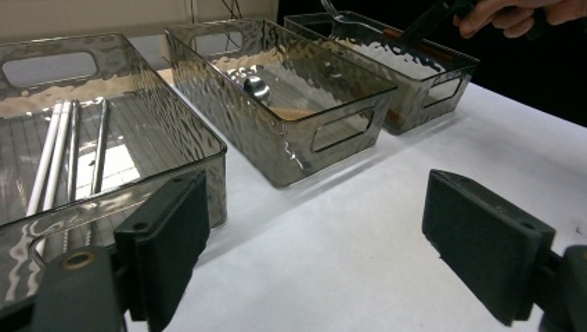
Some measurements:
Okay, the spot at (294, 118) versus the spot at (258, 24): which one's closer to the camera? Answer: The spot at (294, 118).
